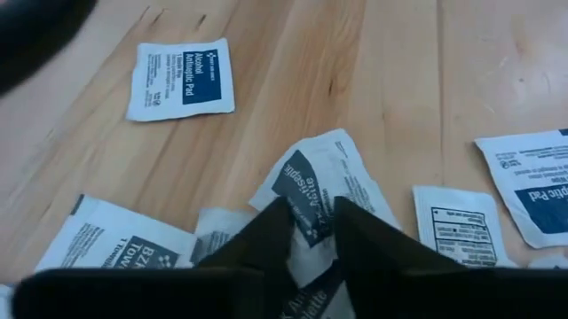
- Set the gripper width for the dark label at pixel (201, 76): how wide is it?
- 1.9 centimeters
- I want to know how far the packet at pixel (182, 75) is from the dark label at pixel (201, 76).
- 1.0 centimeters
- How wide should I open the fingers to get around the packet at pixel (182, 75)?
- 5.1 centimeters
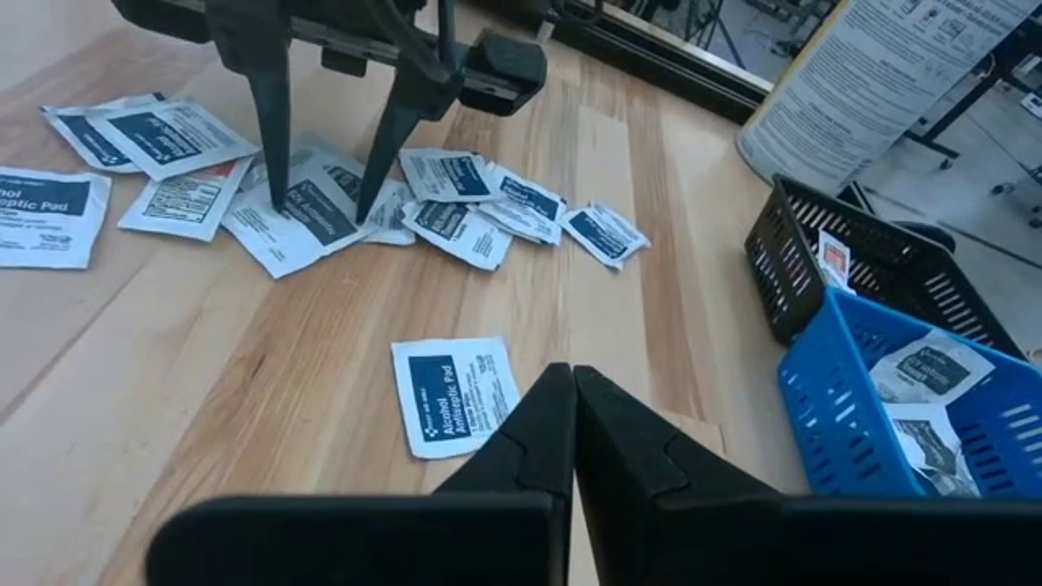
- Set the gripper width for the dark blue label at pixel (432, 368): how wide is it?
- 1.8 centimeters
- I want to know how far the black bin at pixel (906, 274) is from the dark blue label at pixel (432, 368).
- 36.6 centimeters
